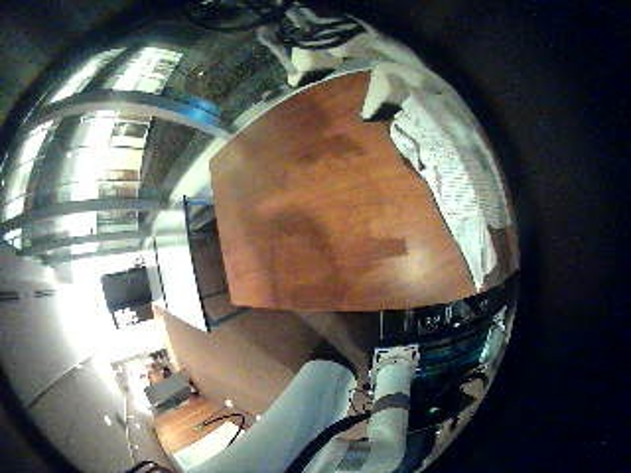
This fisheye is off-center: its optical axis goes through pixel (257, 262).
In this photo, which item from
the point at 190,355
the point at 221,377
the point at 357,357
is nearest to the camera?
the point at 357,357

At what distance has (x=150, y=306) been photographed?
4.998 metres

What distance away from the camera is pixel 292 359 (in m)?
1.270

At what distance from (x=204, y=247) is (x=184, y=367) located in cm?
514.6

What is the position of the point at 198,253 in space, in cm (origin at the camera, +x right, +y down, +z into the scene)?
(-85.4, -13.3, 207.0)

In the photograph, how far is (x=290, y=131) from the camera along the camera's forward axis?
303mm

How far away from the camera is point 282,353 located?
52.83 inches

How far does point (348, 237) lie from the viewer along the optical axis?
0.274 meters

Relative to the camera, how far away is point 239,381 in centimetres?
200.4

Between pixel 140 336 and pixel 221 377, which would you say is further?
pixel 140 336

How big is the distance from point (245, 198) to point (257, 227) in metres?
0.106

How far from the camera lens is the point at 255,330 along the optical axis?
1.541 metres

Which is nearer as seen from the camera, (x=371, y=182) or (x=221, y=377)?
(x=371, y=182)

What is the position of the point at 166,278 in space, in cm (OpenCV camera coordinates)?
(-75.1, 13.9, 111.3)

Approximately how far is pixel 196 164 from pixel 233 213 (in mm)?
978

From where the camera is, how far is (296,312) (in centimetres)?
117.1

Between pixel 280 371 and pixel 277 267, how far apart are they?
5.194 feet

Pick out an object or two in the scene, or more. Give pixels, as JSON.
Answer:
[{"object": "garment", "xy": [464, 168]}]
